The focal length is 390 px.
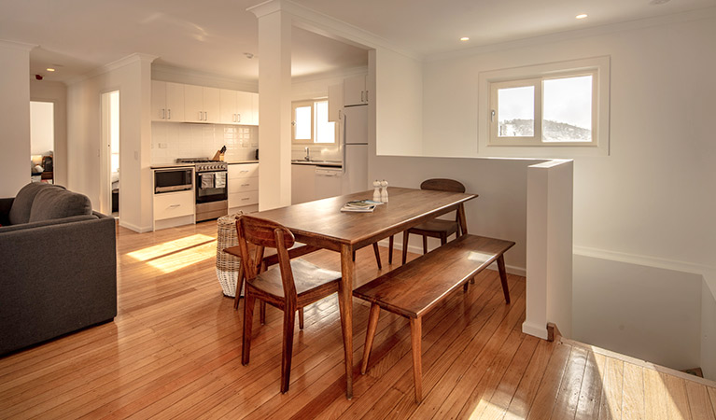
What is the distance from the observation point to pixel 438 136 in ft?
17.9

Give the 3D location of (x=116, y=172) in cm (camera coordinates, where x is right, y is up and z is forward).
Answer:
(-444, 69, 720)

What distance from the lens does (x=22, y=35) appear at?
4.45 meters

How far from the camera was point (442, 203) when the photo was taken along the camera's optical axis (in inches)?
114

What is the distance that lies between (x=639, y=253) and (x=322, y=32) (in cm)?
393

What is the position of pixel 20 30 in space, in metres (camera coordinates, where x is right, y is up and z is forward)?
(-3.69, 1.96, 4.29)

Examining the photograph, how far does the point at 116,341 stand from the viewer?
2.43 metres

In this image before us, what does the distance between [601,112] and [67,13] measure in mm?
5479

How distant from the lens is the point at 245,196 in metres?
6.88

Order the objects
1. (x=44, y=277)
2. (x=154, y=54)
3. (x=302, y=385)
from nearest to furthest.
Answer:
(x=302, y=385) < (x=44, y=277) < (x=154, y=54)

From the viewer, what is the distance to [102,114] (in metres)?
6.38

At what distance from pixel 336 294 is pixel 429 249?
1520mm

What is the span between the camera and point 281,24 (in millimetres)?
3412

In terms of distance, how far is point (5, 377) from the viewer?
6.66ft

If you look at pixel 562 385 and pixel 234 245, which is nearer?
pixel 562 385

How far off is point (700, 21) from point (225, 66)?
5809 millimetres

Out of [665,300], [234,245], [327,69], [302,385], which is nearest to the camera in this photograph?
[302,385]

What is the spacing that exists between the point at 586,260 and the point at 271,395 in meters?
3.72

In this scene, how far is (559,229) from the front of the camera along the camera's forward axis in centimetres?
289

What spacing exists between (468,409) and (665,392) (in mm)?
1001

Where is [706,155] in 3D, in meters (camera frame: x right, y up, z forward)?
(3.24, 0.51, 3.65)

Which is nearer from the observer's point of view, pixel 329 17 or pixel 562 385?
pixel 562 385
